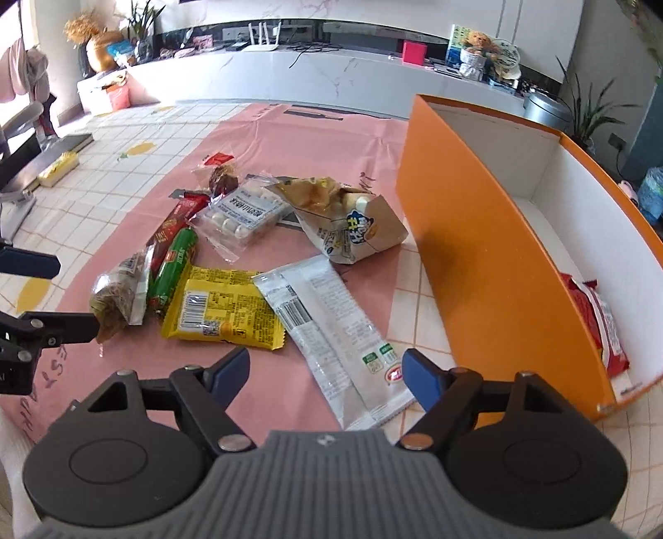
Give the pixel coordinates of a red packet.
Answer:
(601, 324)

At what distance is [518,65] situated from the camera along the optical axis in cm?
115.8

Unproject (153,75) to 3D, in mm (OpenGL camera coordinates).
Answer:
(-1129, 1327, -1459)

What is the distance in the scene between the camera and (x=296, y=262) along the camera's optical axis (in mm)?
244

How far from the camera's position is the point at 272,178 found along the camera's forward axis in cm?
33.2

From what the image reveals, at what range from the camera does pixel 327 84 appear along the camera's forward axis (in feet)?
4.664

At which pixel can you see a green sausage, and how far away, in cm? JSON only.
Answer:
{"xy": [174, 265], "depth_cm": 22.4}

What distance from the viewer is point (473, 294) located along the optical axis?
184 mm

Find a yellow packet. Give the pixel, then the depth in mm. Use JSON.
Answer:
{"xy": [223, 309], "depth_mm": 211}

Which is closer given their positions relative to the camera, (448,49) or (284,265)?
(284,265)

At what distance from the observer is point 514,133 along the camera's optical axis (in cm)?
27.7

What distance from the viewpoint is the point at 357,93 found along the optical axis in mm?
1427

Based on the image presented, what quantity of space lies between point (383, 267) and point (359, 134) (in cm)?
23.4

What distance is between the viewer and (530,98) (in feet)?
3.541

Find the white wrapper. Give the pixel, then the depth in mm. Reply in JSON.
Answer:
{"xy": [331, 327], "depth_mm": 208}

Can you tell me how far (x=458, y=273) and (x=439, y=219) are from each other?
5.0 centimetres

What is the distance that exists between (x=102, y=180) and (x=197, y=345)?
324 millimetres

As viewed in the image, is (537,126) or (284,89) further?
(284,89)

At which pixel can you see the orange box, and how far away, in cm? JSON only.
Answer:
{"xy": [476, 248], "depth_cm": 17.9}

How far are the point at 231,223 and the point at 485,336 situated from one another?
220 millimetres

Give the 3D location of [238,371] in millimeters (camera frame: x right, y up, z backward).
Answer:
(-35, -36, -115)

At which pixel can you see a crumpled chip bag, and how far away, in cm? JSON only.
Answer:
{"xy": [344, 219], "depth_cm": 21.5}

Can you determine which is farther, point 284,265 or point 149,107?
point 149,107
